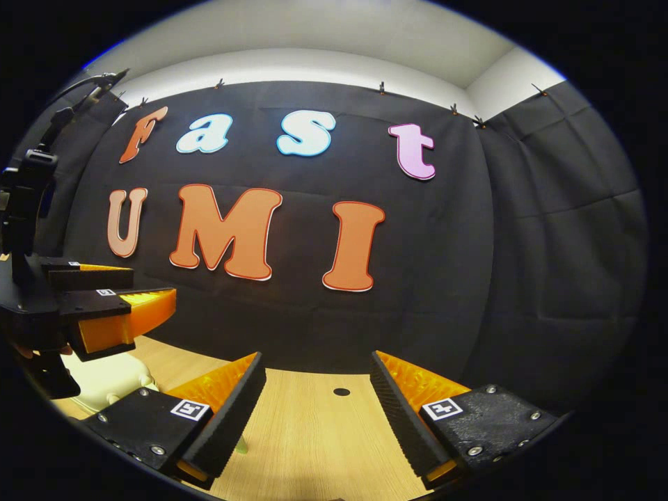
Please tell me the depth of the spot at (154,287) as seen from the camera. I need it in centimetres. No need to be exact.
58 centimetres

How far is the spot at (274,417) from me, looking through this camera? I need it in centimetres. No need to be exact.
39 centimetres

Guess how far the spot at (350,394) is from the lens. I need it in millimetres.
551 millimetres

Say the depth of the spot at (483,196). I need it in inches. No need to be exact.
28 inches

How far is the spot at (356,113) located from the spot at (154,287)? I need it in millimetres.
1036 millimetres

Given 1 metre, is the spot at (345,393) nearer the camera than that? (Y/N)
Y

